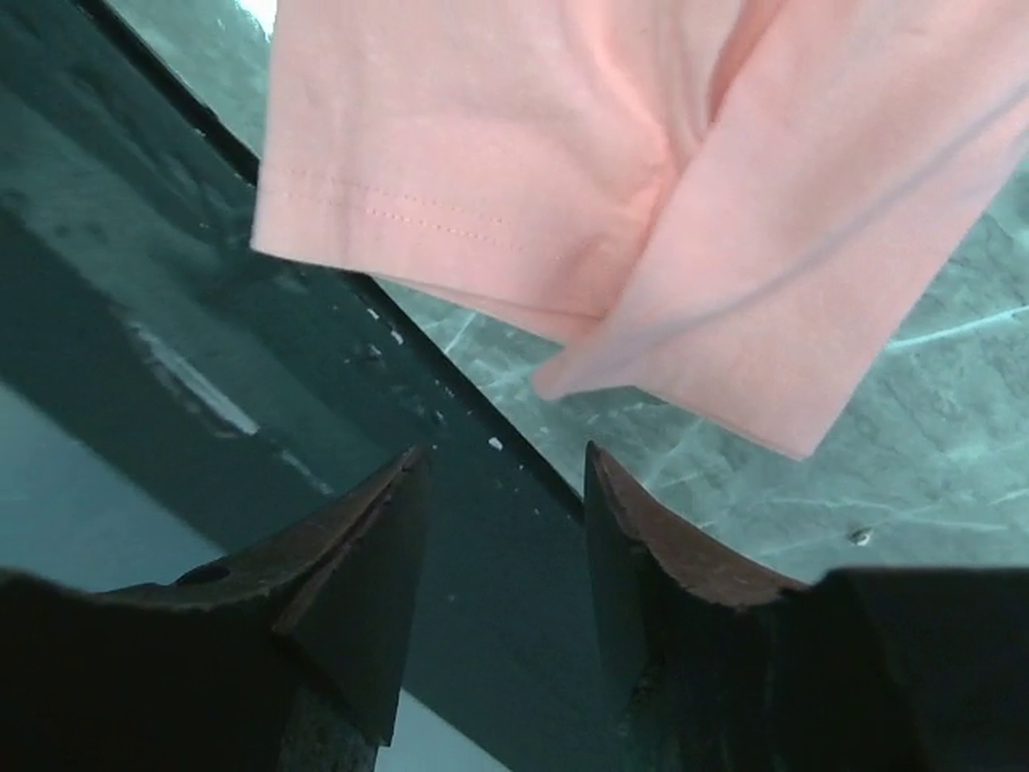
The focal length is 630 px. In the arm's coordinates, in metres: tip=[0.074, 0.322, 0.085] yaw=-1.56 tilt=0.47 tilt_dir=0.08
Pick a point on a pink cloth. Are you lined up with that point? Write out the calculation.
Pink cloth: pixel (713, 193)
Spot straight below the gripper: (521, 351)
Gap right in the image ≈ 0.059 m
Gap up in the image ≈ 0.052 m
Image right, in the arm's axes = (cos(yaw), sin(yaw)) = (cos(-1.56), sin(-1.56)) = (0.011, -1.000)
Image up, in the arm's axes = (-sin(yaw), cos(yaw)) = (1.000, 0.011)
Move = gap right × image right + gap up × image up = 0.059 × (0.011, -1.000) + 0.052 × (1.000, 0.011) = (0.053, -0.058) m
New position = tip + move = (0.074, 0.322) + (0.053, -0.058) = (0.127, 0.264) m
Length of the move = √(0.053² + (-0.058)²) = 0.079 m
Lined up (within 0.02 m)? 0.079 ≥ 0.02, so no
